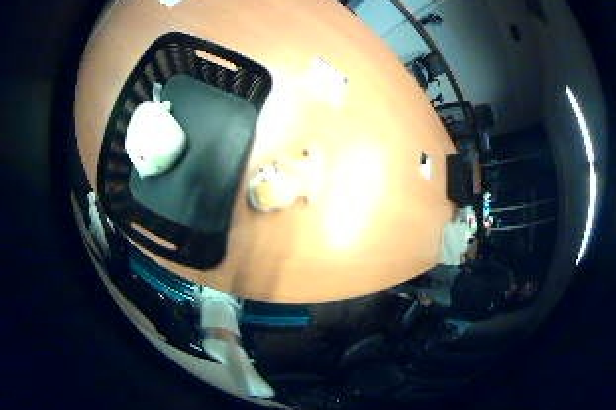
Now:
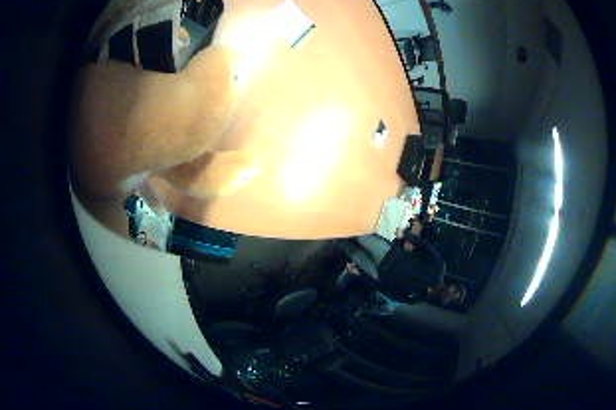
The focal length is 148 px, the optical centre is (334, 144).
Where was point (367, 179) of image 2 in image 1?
[424, 214]
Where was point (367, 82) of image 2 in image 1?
[402, 119]
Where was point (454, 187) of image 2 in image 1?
[500, 190]
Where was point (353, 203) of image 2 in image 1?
[416, 241]
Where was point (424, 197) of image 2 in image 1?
[477, 212]
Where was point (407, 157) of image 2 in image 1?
[452, 179]
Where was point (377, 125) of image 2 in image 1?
[420, 157]
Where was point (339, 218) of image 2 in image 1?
[406, 261]
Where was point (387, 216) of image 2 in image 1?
[447, 244]
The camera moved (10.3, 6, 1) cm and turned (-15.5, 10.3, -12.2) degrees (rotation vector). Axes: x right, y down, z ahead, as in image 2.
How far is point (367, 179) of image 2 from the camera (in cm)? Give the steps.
In image 1: (424, 214)
Lens distortion: too large to triangulate
Estimated depth ≈ 91.6 cm
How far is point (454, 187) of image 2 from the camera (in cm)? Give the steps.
In image 1: (500, 190)
Lens distortion: too large to triangulate
Estimated depth ≈ 363.2 cm
